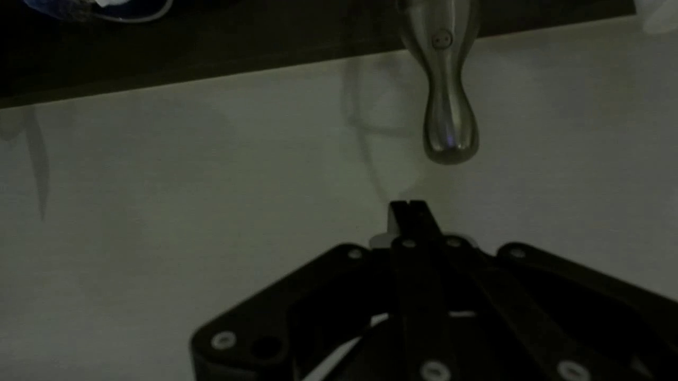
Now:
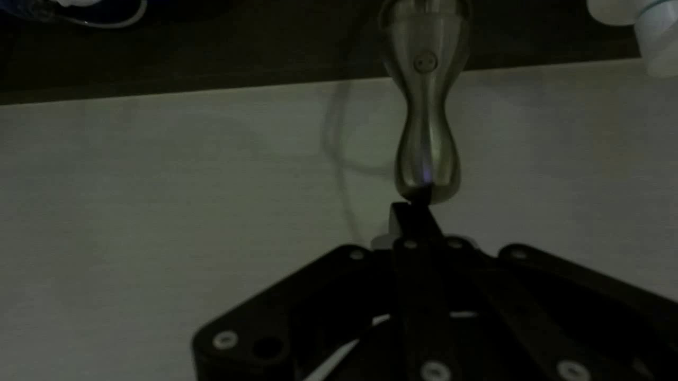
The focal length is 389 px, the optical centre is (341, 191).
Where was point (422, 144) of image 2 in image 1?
[444, 113]
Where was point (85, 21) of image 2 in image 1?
[119, 17]
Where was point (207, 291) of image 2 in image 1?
[254, 255]
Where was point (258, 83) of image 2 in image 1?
[281, 64]
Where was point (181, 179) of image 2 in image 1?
[219, 158]
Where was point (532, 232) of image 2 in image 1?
[541, 184]
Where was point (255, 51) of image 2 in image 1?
[276, 34]
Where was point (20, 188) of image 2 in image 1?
[75, 176]
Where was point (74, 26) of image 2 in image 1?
[105, 23]
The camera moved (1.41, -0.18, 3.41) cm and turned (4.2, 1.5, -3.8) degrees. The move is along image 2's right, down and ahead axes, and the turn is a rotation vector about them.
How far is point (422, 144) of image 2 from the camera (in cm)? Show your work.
In image 1: (444, 113)
Lens distortion: small
Corrected for the turn = (444, 113) rotated by (-4.2, -1.5, 3.8) degrees = (436, 149)
Shift in x = 436 - 422 = 14 px
Pixels from centre = 436 - 341 = 95 px
Depth = (focal length · move right - pixels from centre · move ahead) / shift = (389 · 1.41 - 95 · 3.41) / 14 = (548.49 - 323.95) / 14 = 224.54 / 14 = 16.0 cm
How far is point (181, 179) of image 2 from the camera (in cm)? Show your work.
In image 1: (219, 158)
Lens distortion: small
Corrected for the turn = (219, 158) rotated by (-4.2, -1.5, 3.8) degrees = (210, 178)
Shift in x = 210 - 181 = 29 px
Pixels from centre = 210 - 341 = -131 px
Depth = (focal length · move right - pixels from centre · move ahead) / shift = (389 · 1.41 - (-131) · 3.41) / 29 = (548.49 - (-446.71)) / 29 = 995.2 / 29 = 34.3 cm
